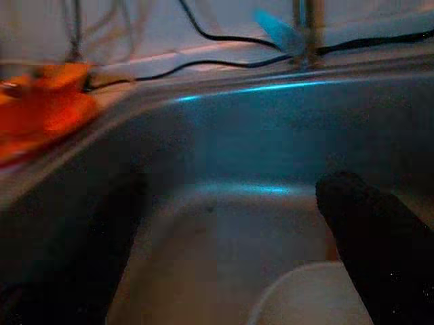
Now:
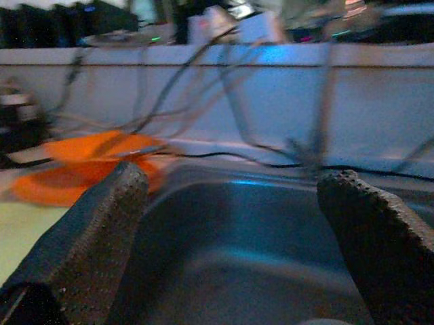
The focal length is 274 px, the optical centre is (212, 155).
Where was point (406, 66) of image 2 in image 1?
out of view
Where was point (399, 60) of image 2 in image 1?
out of view
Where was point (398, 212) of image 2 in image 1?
on the gripper
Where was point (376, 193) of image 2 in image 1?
on the gripper
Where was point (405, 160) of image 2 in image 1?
out of view
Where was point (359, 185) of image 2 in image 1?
on the gripper
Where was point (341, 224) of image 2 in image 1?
on the gripper
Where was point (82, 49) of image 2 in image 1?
out of view
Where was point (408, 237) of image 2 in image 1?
on the gripper
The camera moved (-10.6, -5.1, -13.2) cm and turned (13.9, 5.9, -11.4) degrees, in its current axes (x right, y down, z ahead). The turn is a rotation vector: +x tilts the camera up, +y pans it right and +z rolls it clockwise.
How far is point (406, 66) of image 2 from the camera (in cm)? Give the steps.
In image 1: out of view, so can't triangulate
Depth by eye ≈ 41.4 cm
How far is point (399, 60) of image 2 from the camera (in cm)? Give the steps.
In image 1: out of view, so can't triangulate
Depth by eye ≈ 41.2 cm
